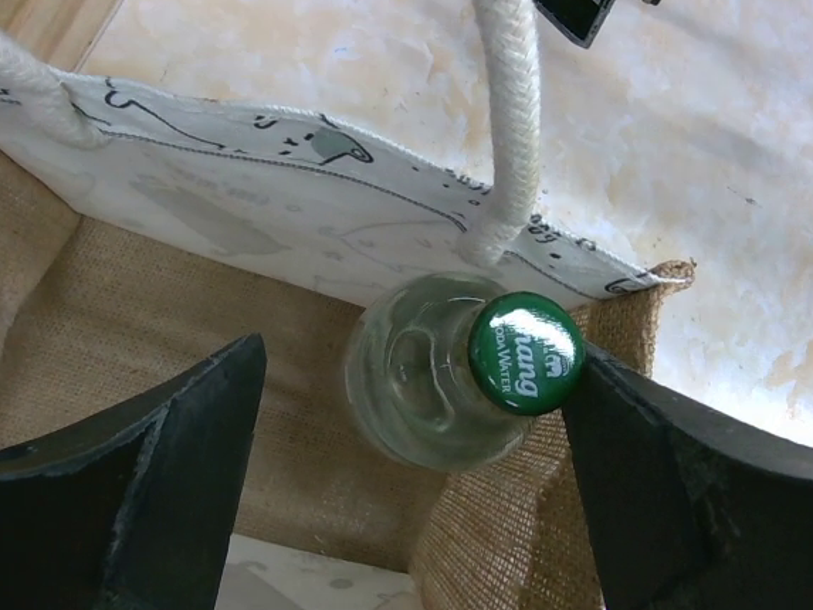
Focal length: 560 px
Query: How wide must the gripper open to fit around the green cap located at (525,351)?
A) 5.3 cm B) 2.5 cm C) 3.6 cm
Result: B)
